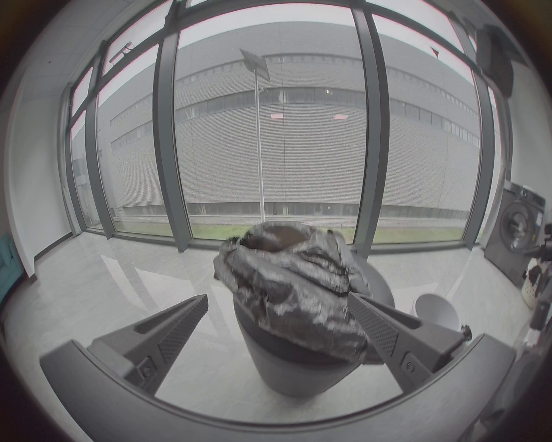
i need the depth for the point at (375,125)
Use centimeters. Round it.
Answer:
Around 47 centimeters.
